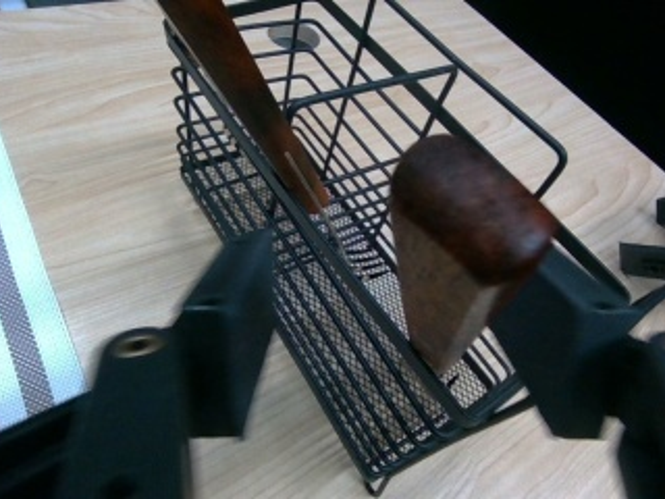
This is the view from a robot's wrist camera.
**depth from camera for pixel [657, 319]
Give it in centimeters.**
31.0 centimetres.

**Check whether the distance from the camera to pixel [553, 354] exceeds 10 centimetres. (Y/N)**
N

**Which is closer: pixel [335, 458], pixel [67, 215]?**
Pixel [335, 458] is the nearer one.

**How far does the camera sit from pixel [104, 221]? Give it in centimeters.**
About 27.4 centimetres from the camera.

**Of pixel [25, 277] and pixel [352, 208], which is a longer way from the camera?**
The more distant is pixel [352, 208].

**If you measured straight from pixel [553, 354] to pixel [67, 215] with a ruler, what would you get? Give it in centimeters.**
Close to 27.7 centimetres.

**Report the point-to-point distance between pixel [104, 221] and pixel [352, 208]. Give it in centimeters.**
Looks like 15.3 centimetres.

